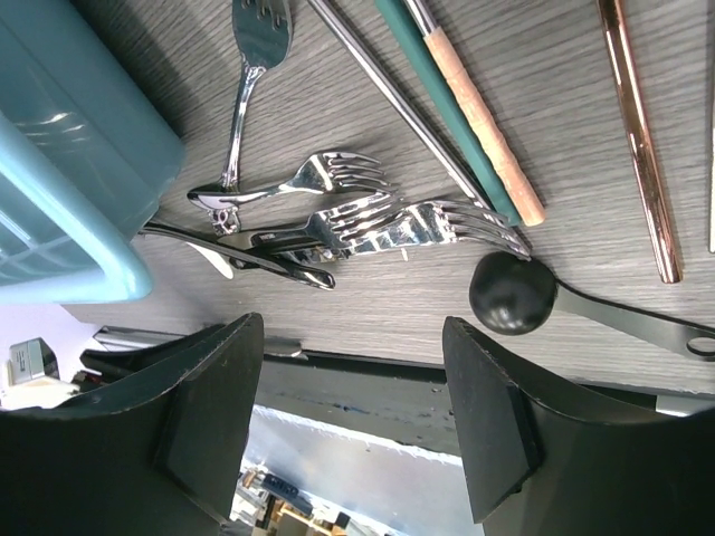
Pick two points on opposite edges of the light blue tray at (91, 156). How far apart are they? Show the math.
Physical size: about 12.5 cm
Edge pixels: (92, 31), (92, 302)
Size in pixels = 302 - 31 = 271 px
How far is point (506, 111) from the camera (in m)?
0.149
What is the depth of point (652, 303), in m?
0.176
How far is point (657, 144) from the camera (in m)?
0.134
